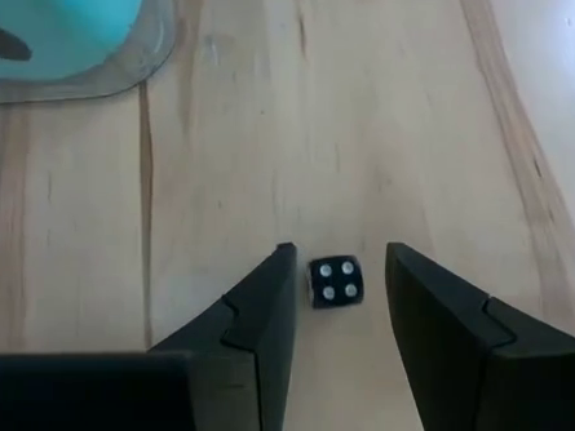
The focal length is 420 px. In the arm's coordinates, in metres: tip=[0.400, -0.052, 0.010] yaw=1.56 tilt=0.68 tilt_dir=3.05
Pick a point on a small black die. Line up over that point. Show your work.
Small black die: pixel (336, 283)
Where the gripper would land: (346, 273)
Gap right in the image ≈ -0.003 m
Gap up in the image ≈ -0.002 m
Image right, in the arm's axes = (cos(yaw), sin(yaw)) = (cos(1.56), sin(1.56)) = (0.011, 1.000)
Image up, in the arm's axes = (-sin(yaw), cos(yaw)) = (-1.000, 0.011)
Move = gap right · image right + gap up · image up = -0.003 · (0.011, 1.000) + (-0.002) · (-1.000, 0.011) = (0.002, -0.003) m
Goal = tip + move = (0.400, -0.052) + (0.002, -0.003) = (0.402, -0.055) m
Distance to move = √(0.002² + (-0.003)²) = 0.004 m
Lined up already (within 0.02 m)? 0.004 < 0.02, so yes
